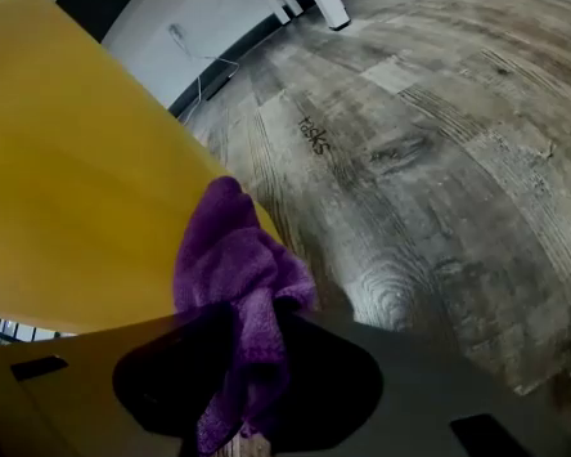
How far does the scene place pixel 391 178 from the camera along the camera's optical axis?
0.608 feet

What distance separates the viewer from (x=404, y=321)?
0.135m

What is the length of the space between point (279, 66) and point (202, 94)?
0.724m

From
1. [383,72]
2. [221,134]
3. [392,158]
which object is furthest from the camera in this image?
[221,134]

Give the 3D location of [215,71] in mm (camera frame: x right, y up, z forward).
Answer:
(-403, 977, 928)

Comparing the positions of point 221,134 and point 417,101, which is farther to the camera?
point 221,134

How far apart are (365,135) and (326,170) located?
0.067 m

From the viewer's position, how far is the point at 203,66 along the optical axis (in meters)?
0.895

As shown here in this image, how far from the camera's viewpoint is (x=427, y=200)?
0.521 ft

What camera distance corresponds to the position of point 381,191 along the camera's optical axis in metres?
0.186

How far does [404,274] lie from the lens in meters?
0.149

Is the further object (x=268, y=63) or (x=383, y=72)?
(x=268, y=63)

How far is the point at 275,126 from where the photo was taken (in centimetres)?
33.8

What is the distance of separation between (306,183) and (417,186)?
124 mm

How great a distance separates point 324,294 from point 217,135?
1.622 ft

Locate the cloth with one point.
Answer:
(238, 279)

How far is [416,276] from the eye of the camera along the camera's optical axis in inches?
5.65

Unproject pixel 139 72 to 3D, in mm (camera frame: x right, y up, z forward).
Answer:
(-885, 982, 777)
